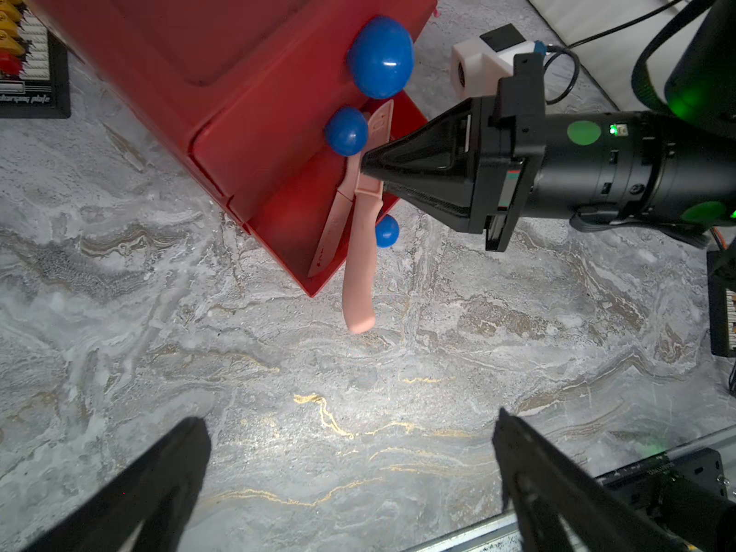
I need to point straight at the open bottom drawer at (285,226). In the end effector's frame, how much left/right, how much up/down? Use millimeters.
You'd move 68 millimeters left and 22 millimeters down.
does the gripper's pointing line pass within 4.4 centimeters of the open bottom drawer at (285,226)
no
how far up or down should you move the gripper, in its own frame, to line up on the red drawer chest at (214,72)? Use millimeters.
Shift 94 millimeters up.
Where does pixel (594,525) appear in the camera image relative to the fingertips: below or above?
Pixel (594,525) appears below the fingertips in the camera image.
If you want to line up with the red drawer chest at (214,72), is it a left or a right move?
Left for the red drawer chest at (214,72).
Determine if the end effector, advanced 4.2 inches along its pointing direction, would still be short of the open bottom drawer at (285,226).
yes
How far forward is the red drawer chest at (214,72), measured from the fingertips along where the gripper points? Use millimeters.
63 millimeters along the approach axis.
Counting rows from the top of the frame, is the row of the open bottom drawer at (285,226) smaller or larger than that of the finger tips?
The row number is smaller for the open bottom drawer at (285,226).
